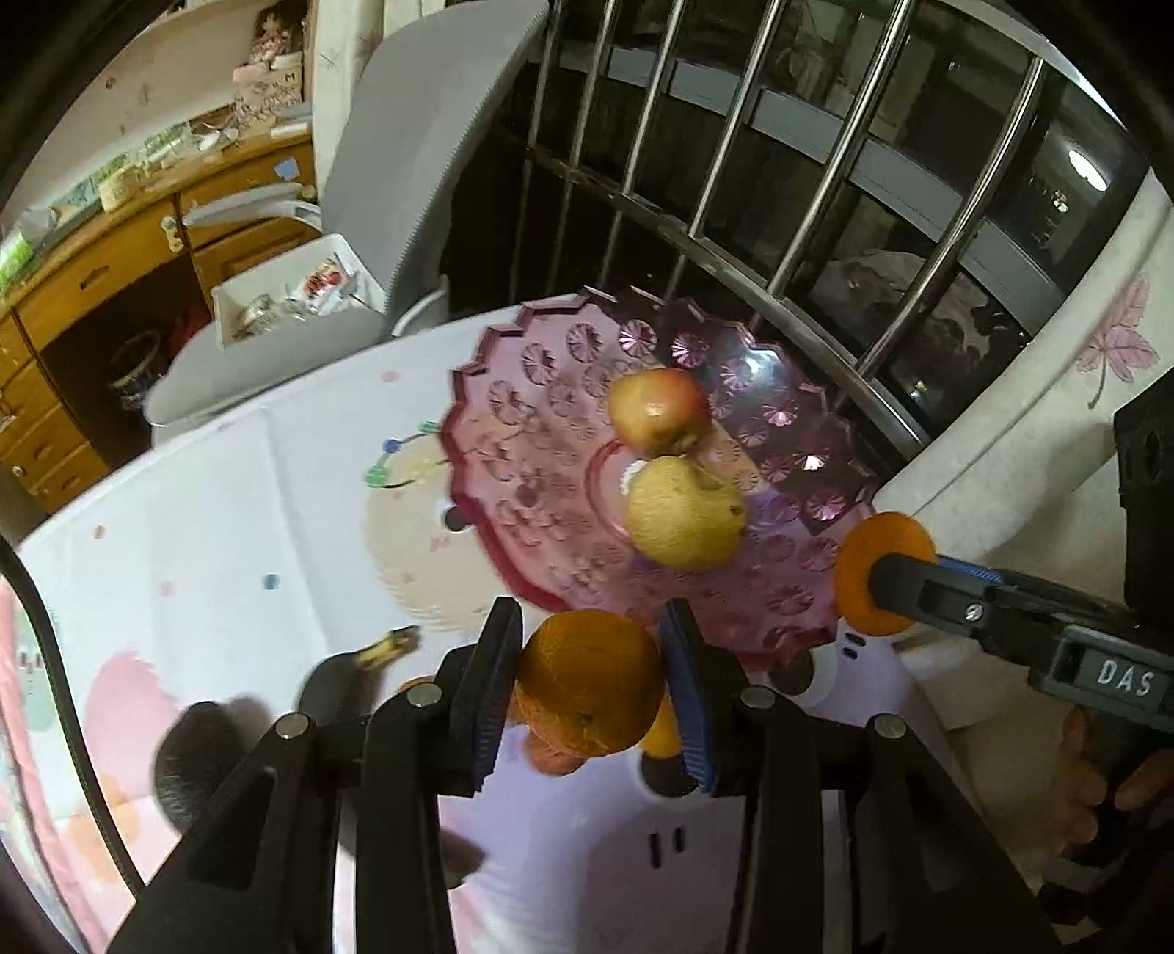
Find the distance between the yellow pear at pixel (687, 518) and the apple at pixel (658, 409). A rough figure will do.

A string stretched from the yellow pear at pixel (687, 518) to the apple at pixel (658, 409) would measure 8 centimeters.

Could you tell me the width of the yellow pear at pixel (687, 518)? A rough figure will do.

For the yellow pear at pixel (687, 518), the width is 7 centimeters.

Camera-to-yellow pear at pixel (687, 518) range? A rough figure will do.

The camera is separated from the yellow pear at pixel (687, 518) by 23 centimeters.

